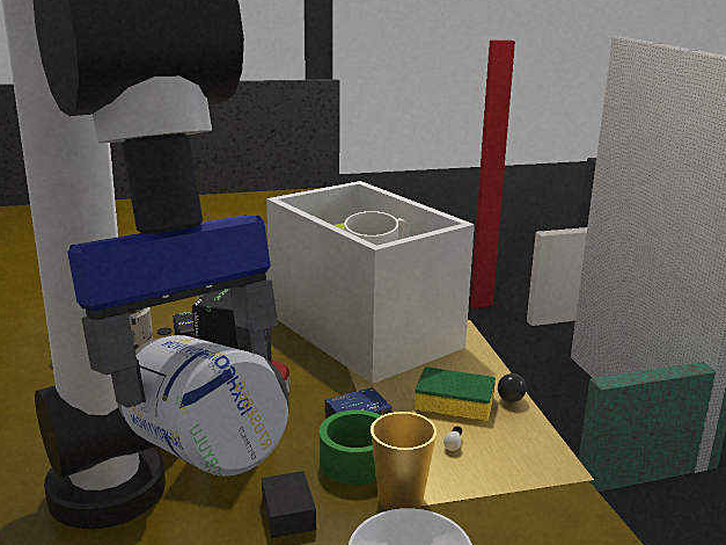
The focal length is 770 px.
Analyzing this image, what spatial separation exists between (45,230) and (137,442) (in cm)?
27.0

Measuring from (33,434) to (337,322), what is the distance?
457mm

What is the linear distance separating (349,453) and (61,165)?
466 millimetres

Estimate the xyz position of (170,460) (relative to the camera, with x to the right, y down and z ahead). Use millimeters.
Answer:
(-247, 242, 1008)

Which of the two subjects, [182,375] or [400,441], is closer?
[182,375]

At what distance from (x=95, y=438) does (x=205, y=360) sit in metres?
0.394

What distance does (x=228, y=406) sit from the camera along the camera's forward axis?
0.529 meters

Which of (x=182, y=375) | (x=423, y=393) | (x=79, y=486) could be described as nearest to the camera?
(x=182, y=375)

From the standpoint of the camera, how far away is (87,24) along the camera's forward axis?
1.562 feet

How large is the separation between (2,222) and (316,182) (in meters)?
0.789

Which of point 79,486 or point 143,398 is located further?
point 79,486

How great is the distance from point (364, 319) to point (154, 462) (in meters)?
0.370

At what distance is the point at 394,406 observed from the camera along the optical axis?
112.9cm

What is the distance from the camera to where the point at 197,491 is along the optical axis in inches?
37.49

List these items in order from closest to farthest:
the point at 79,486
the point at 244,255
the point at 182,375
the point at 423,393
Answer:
the point at 182,375 → the point at 244,255 → the point at 79,486 → the point at 423,393

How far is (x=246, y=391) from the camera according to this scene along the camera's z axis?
1.762 ft

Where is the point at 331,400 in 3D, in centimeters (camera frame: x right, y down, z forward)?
(-4.4, 18.2, 110.1)

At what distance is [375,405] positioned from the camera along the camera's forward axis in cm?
109.0

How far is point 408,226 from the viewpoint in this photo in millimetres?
1296

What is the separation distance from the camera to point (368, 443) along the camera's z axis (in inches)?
40.80

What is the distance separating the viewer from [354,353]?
3.962 feet

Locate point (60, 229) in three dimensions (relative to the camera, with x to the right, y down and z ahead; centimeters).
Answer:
(-29.2, -4.2, 76.2)

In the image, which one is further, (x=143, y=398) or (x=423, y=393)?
(x=423, y=393)
